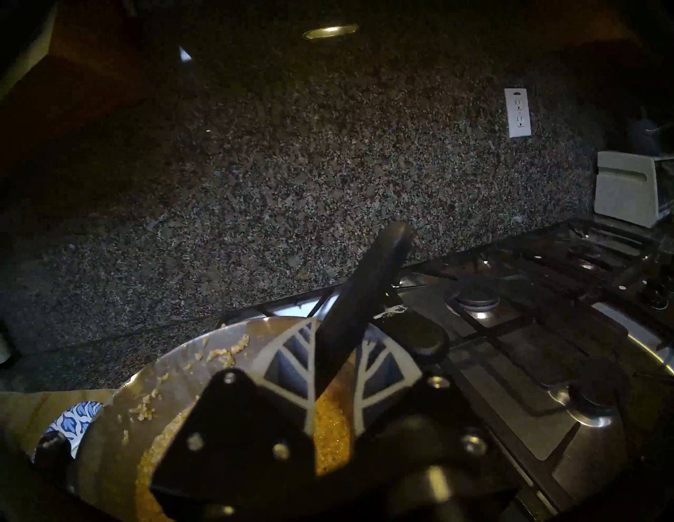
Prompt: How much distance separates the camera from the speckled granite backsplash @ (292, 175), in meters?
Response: 0.488 m.

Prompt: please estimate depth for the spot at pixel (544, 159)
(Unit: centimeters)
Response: 55.5 cm.

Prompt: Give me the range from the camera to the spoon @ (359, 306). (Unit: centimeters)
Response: 10.7 cm.

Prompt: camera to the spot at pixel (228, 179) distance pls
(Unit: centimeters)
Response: 47.2 cm.

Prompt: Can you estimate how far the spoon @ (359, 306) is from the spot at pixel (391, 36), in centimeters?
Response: 55.9 cm.

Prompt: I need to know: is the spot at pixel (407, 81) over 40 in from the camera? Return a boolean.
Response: False

